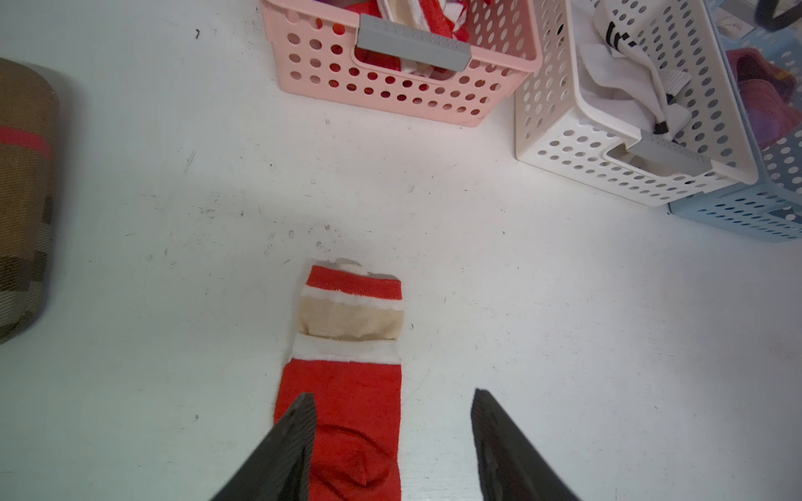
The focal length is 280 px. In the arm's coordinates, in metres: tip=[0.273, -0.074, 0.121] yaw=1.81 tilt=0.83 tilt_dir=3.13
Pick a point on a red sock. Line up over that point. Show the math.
Red sock: pixel (346, 381)
Spot straight below the gripper: (355, 378)
Gap right in the picture ≈ -0.006 m
Gap up in the picture ≈ -0.002 m
Picture right, in the arm's axes = (cos(yaw), sin(yaw)) = (cos(1.81), sin(1.81)) = (-0.237, 0.972)
Picture up, in the arm's axes = (-sin(yaw), cos(yaw)) = (-0.972, -0.237)
Move = gap right × picture right + gap up × picture up = -0.006 × (-0.237, 0.972) + (-0.002) × (-0.972, -0.237) = (0.003, -0.005) m
New position = tip + move = (0.273, -0.074) + (0.003, -0.005) = (0.276, -0.079) m
Length of the move = √(0.003² + (-0.005)²) = 0.006 m
Lined up already (within 0.02 m)? 0.006 < 0.02, so yes
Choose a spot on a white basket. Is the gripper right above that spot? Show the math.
White basket: pixel (564, 165)
Spot straight below the gripper: (355, 378)
Gap right in the picture ≈ 0.202 m
Gap up in the picture ≈ 0.182 m
Picture right, in the arm's axes = (cos(yaw), sin(yaw)) = (cos(1.81), sin(1.81)) = (-0.237, 0.972)
Picture up, in the arm's axes = (-sin(yaw), cos(yaw)) = (-0.972, -0.237)
Move = gap right × picture right + gap up × picture up = 0.202 × (-0.237, 0.972) + 0.182 × (-0.972, -0.237) = (-0.225, 0.153) m
New position = tip + move = (0.273, -0.074) + (-0.225, 0.153) = (0.048, 0.079) m
Length of the move = √((-0.225)² + 0.153²) = 0.272 m
Lined up (within 0.02 m)? 0.272 ≥ 0.02, so no
